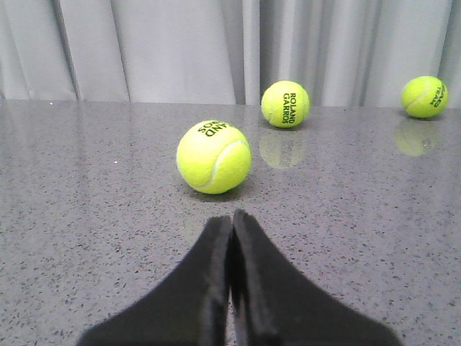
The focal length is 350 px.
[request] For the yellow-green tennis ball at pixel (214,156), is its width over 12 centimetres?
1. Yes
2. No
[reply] 2
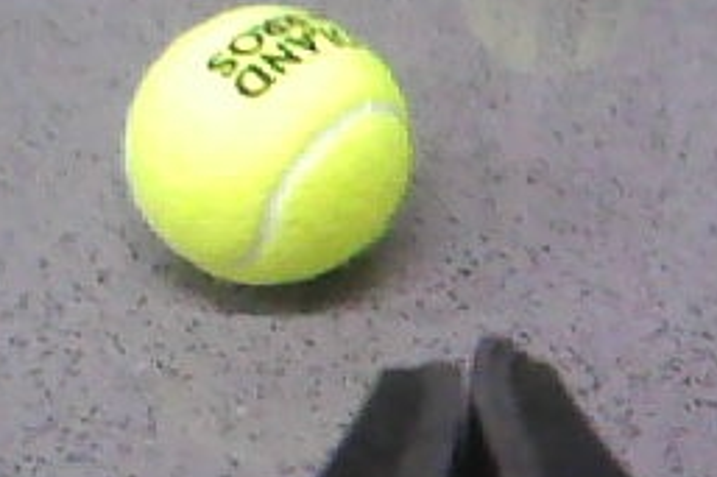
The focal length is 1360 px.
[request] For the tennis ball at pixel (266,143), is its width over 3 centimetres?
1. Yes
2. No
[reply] 1
